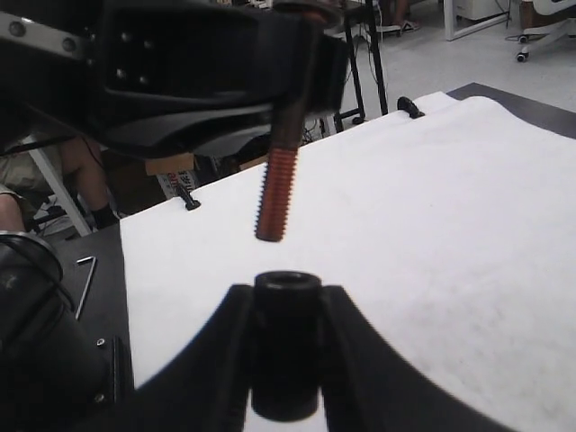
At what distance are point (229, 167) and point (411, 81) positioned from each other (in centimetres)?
146.2

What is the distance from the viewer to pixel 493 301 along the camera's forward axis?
0.40 m

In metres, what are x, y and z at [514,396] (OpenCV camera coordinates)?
(0.166, 0.147, 0.325)

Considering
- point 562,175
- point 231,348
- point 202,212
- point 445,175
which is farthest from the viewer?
point 202,212

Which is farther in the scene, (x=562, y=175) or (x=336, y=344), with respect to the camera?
(x=562, y=175)

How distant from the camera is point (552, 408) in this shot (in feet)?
1.02

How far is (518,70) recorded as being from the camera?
99.44 inches

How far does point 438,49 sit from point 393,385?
3.45m

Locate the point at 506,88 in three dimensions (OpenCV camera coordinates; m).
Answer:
(1.171, -0.575, 2.377)

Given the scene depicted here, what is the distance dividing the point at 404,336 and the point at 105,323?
329mm

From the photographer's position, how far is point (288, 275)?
112 millimetres

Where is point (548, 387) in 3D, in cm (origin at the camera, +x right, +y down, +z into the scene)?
(19.1, 14.0, 32.4)

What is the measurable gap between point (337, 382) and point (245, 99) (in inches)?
3.04

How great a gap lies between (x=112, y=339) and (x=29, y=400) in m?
0.10

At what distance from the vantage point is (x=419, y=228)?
508mm

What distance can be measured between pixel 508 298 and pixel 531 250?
0.07 meters

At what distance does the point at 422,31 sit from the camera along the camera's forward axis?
365.1 centimetres

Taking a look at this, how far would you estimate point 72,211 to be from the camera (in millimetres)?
1875

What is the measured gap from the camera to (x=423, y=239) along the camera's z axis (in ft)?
1.61

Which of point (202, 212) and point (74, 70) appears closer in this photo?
point (74, 70)

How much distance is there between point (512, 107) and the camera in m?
0.70

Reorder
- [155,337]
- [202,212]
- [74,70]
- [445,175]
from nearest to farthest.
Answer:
1. [74,70]
2. [155,337]
3. [445,175]
4. [202,212]

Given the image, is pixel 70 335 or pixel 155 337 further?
pixel 155 337
